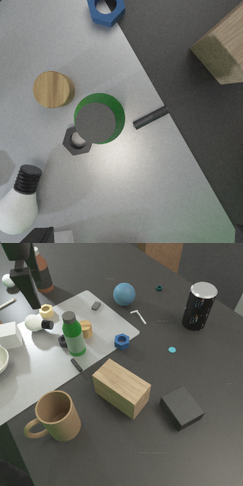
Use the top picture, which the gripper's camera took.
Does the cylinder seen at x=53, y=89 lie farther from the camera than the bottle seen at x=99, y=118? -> Yep.
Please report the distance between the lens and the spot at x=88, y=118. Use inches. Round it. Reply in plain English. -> The camera sees the spot at x=88, y=118 at a depth of 7 in.
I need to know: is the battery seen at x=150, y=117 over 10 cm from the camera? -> Yep.
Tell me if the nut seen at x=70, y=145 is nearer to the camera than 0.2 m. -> Nope.
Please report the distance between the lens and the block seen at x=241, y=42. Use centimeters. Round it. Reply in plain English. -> The range from the camera to the block seen at x=241, y=42 is 23 cm.
